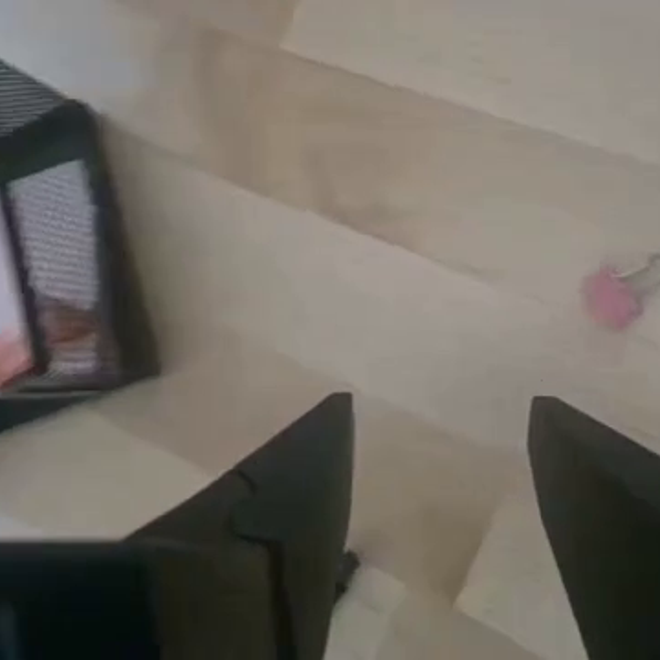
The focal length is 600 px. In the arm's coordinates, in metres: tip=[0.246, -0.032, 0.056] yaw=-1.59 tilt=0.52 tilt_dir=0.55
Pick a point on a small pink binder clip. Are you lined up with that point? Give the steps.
Small pink binder clip: at (616, 292)
Where the gripper would land: (499, 410)
Offset right in the image ≈ 0.033 m
Offset up in the image ≈ 0.035 m
Image right, in the arm's axes = (cos(yaw), sin(yaw)) = (cos(-1.59), sin(-1.59)) = (-0.019, -1.000)
Image up, in the arm's axes = (-sin(yaw), cos(yaw)) = (1.000, -0.019)
Move = offset right × image right + offset up × image up = 0.033 × (-0.019, -1.000) + 0.035 × (1.000, -0.019) = (0.034, -0.034) m
New position = tip + move = (0.246, -0.032) + (0.034, -0.034) = (0.280, -0.066) m
Length of the move = √(0.034² + (-0.034)²) = 0.048 m
Lined up (within 0.02 m)? 0.048 ≥ 0.02, so no
